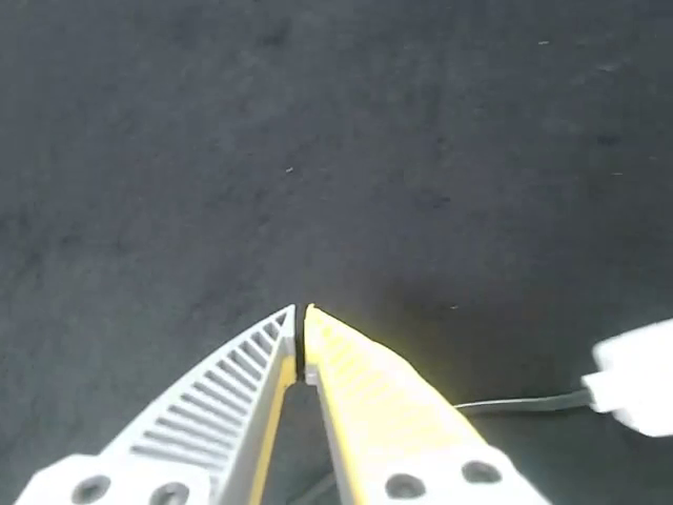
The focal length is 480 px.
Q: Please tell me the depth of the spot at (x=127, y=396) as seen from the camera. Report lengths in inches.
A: 6.6 inches
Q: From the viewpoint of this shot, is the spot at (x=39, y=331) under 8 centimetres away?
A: nope
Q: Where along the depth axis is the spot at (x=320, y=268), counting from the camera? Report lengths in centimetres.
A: 16.9 centimetres
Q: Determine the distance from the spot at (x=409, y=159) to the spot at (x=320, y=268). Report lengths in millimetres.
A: 51 millimetres
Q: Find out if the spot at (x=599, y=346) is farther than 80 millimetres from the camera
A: yep
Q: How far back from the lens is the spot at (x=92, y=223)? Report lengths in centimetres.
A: 17.5 centimetres
